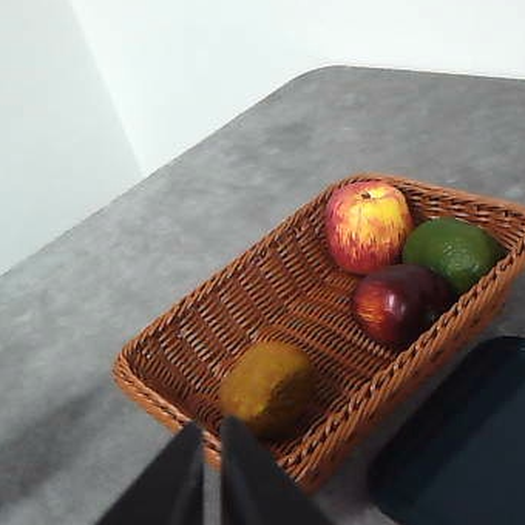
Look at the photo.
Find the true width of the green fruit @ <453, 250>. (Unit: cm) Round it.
6 cm.
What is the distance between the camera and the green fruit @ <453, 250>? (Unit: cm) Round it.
49 cm.
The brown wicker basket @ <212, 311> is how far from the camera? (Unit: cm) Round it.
55 cm.
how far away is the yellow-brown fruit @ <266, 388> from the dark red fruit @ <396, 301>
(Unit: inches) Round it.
4 in.
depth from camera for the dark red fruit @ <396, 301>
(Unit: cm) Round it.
47 cm.
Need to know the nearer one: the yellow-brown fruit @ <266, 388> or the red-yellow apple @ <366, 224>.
The yellow-brown fruit.
